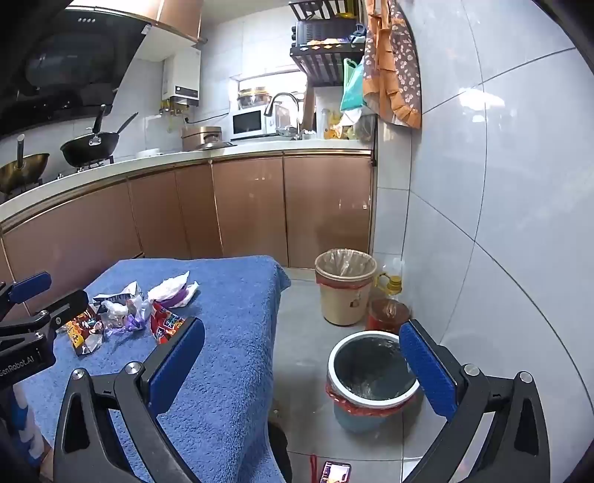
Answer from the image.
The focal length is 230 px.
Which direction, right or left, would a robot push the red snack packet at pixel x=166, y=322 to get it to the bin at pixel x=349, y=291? right
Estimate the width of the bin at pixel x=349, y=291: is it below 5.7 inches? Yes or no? no
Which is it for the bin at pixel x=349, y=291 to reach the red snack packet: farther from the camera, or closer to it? closer
